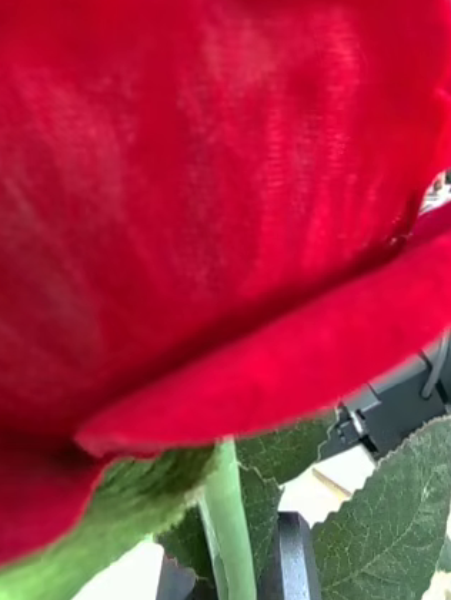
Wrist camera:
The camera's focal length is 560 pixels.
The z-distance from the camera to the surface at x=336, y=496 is 615 millimetres.
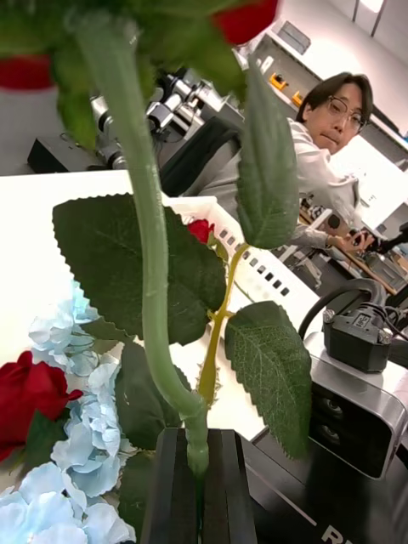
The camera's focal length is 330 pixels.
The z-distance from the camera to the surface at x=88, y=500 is 238 millimetres.
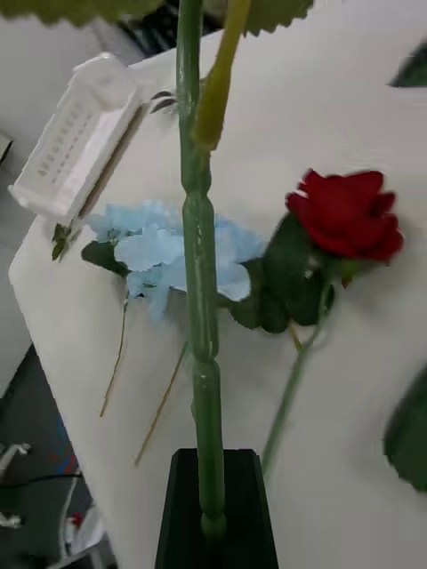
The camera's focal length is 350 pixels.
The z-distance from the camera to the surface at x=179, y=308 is 434 millimetres.
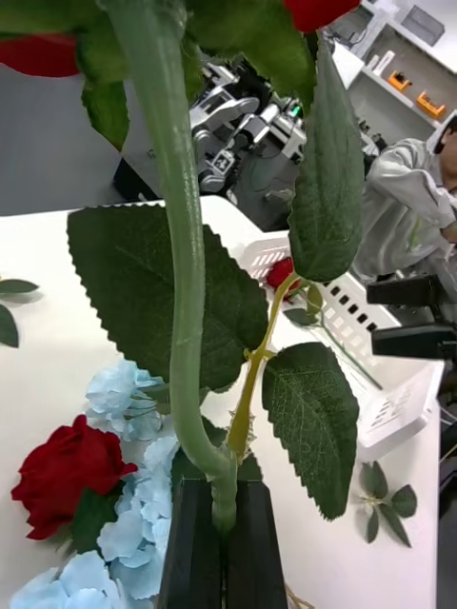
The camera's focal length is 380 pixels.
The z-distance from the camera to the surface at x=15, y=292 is 413 millimetres.
